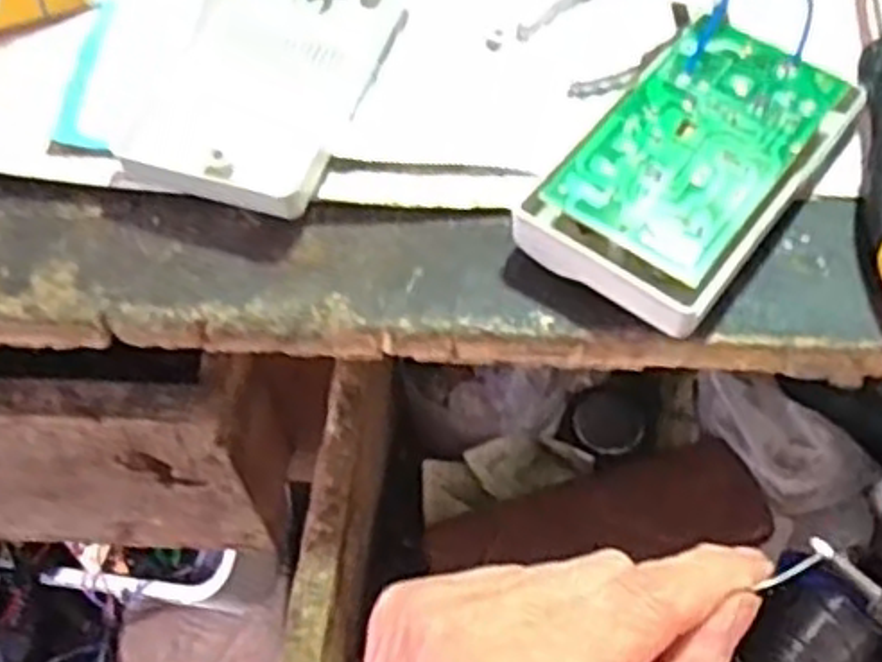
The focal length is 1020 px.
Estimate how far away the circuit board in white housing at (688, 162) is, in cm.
32.1
